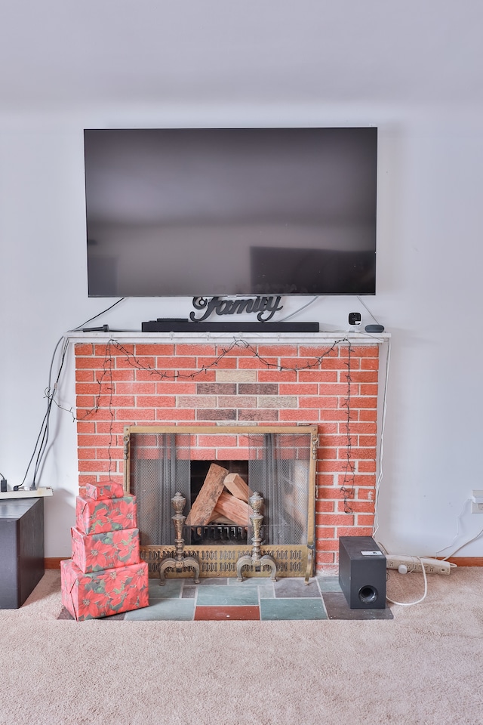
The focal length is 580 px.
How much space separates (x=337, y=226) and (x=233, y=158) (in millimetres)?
549

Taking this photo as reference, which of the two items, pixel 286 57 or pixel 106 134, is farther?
pixel 106 134

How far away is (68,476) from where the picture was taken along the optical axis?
2.79 metres

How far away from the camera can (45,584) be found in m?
2.64

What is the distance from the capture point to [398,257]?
2.72 meters

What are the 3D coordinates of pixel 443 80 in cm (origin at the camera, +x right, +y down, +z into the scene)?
(82, -114, 236)

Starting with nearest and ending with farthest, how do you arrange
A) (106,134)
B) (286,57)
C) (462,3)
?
(462,3) < (286,57) < (106,134)

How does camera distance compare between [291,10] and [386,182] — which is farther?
[386,182]

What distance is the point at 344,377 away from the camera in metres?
2.69

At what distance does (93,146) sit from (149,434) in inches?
51.5

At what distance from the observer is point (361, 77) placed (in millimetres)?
2354

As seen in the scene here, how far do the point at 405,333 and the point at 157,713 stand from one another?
186 cm

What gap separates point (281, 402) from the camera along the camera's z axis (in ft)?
8.86

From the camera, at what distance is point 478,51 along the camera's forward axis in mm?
2117

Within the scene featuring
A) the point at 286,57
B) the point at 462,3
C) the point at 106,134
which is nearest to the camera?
the point at 462,3

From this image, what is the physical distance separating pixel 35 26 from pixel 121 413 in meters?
1.56

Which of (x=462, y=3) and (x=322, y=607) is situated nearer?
(x=462, y=3)

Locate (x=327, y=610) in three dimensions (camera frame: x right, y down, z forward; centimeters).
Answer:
(35, 102, 239)

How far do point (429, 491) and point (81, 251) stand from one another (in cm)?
200

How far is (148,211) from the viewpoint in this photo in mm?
2596

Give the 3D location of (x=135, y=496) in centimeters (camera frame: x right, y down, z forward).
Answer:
(-47, 60, 261)

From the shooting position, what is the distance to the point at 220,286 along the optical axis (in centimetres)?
262

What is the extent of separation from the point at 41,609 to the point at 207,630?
0.72 m
